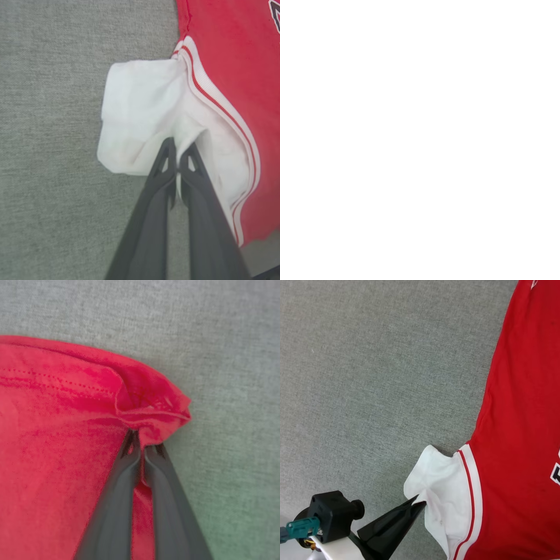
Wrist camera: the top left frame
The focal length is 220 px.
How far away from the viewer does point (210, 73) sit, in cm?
15.4 centimeters.

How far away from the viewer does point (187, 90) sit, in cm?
14.6 centimeters.

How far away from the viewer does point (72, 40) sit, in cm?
14.3 centimeters.

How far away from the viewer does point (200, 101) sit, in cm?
14.8 centimeters.

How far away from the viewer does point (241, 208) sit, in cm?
15.1 centimeters.

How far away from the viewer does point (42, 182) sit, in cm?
13.7 centimeters.

